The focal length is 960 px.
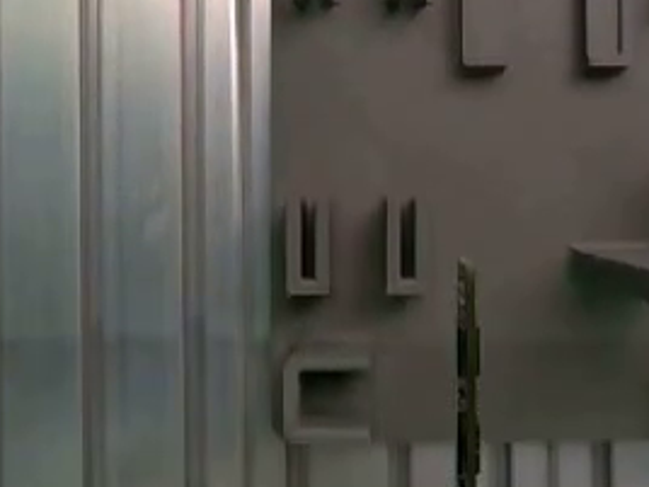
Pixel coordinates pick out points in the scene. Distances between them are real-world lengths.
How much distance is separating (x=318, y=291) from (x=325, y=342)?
30 mm

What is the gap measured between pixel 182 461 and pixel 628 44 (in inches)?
9.23

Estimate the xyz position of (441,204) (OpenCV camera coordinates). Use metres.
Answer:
(0.046, -0.015, 0.367)

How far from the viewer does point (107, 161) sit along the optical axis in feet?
1.249

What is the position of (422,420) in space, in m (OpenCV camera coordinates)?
(0.038, 0.068, 0.372)

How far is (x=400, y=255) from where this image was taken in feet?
1.174

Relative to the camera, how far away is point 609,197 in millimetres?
362

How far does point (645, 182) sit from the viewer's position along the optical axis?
0.361m

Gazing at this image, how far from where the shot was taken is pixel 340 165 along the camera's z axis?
369 mm

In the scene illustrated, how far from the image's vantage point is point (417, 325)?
0.370m

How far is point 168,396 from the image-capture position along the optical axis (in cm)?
38.3

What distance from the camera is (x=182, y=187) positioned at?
37.9 centimetres

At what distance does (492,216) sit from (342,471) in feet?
0.377

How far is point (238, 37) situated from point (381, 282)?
0.363ft

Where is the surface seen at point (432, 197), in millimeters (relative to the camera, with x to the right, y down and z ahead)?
(42, -18, 367)

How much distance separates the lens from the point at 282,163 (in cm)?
37.0

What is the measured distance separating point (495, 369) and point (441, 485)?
0.167ft
